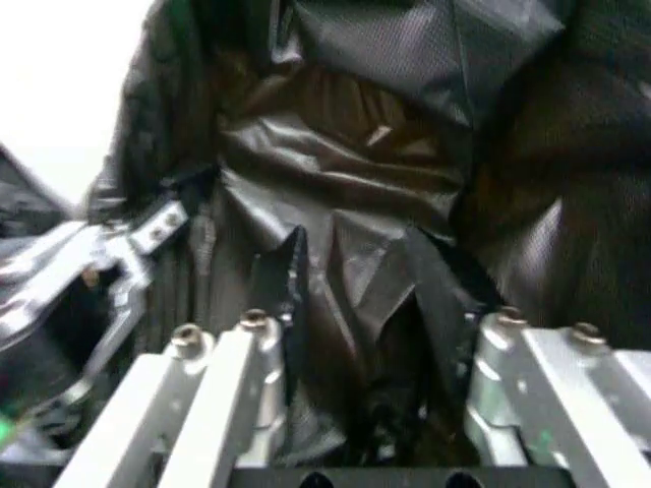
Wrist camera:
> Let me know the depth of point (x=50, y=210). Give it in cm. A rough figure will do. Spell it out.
sixty-seven centimetres
